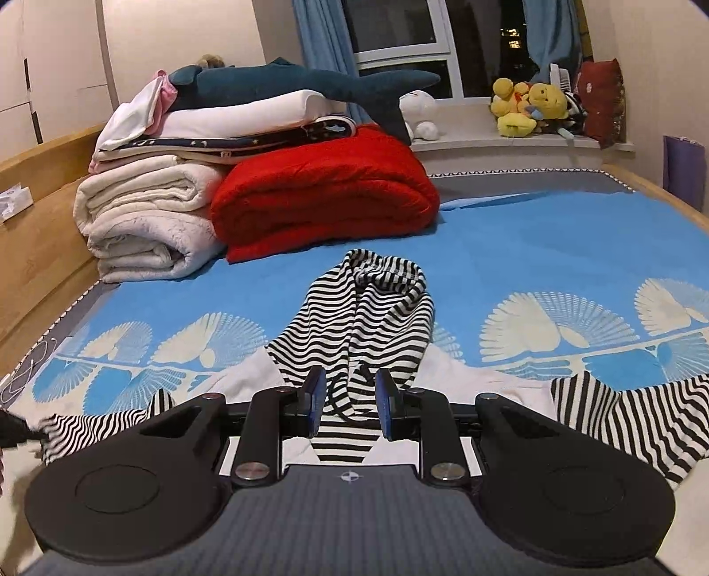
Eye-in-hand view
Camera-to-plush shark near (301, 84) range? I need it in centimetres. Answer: It's about 78.9 cm away.
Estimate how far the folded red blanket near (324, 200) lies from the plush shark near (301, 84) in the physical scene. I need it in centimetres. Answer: Somewhere around 37.9 cm.
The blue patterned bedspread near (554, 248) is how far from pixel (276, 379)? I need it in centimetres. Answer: Looks like 61.1 cm.
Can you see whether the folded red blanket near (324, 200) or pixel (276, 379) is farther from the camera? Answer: It's the folded red blanket near (324, 200).
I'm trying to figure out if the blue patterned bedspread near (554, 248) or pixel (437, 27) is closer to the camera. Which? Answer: The blue patterned bedspread near (554, 248) sits closer.
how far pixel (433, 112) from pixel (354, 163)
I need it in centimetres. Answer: roughly 68.7 cm
